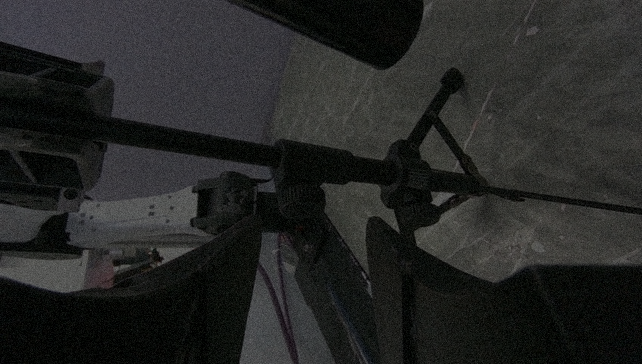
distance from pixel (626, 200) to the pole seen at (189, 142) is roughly 213 mm
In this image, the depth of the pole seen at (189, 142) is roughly 137 mm.
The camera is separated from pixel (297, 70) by 610 mm.
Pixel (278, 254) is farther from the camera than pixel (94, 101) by 454 mm.
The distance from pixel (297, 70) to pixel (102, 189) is 465 mm.
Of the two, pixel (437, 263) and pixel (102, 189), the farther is pixel (102, 189).
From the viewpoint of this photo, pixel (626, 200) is 165 mm away.
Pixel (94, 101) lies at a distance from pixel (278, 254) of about 481 mm.
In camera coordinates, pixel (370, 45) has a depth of 130 mm.
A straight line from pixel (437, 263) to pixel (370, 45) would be 87 mm long.
